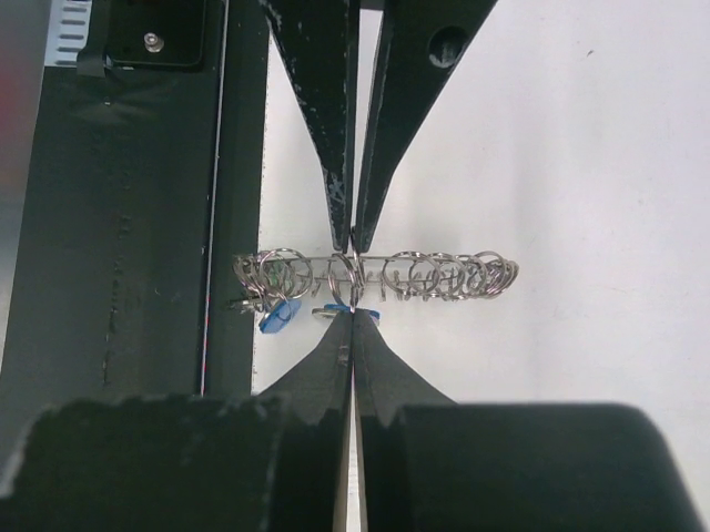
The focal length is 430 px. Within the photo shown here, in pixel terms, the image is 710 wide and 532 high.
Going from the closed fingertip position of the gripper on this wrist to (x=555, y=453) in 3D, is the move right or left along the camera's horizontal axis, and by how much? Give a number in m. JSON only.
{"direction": "right", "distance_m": 0.016}

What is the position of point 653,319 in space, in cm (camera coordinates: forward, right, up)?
(33.4, 23.2, -3.7)

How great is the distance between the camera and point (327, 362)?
0.325 ft

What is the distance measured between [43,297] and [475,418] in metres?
0.347

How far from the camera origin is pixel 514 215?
1.105 feet

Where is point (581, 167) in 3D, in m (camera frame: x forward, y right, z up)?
(0.347, 0.182, 0.084)

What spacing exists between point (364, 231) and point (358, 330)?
0.116 ft

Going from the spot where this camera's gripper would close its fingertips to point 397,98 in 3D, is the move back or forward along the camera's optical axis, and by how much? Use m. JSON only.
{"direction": "back", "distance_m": 0.047}

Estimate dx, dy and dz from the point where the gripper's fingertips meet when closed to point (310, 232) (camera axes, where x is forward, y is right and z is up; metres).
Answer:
(0.174, -0.033, 0.047)

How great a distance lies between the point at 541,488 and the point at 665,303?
1.257 ft

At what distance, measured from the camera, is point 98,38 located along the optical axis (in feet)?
1.065

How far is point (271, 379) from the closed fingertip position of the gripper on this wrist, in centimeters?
17.7

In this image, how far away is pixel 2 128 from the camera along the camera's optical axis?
313 mm

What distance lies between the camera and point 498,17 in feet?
1.187

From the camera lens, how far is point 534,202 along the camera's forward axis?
340 millimetres

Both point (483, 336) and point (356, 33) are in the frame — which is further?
point (483, 336)

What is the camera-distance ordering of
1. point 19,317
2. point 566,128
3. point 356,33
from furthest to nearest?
point 566,128, point 19,317, point 356,33

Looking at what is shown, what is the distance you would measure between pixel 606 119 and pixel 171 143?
34.8 centimetres

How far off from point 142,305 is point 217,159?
0.396 ft

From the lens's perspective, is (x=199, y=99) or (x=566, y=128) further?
(x=566, y=128)

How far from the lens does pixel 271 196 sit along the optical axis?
32.5cm

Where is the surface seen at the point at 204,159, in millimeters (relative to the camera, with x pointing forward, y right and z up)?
(321, -113, 84)

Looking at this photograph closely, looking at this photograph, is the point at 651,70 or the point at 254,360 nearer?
the point at 254,360

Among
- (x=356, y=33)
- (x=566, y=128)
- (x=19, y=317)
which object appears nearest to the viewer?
(x=356, y=33)

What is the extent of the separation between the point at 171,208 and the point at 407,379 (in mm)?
275

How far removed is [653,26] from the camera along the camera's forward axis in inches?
14.64

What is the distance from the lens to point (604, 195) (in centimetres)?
34.5
